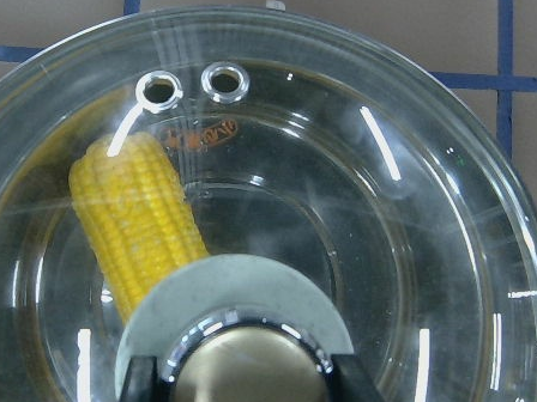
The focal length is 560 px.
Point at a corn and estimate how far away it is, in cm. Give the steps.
Pixel: (140, 223)
Edge pixels: (88, 241), (184, 200)
Size in the image = √((184 - 88)² + (241 - 200)²) = 104 px
Real size ≈ 4.7 cm
Distance from the camera = focal length · real size / size in the image = 560 · 4.7 / 104 = 25.3 cm
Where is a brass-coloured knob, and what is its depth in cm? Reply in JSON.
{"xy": [237, 378], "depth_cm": 13.2}
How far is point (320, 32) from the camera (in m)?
0.209
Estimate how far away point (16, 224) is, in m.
0.223
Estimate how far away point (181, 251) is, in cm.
23.8
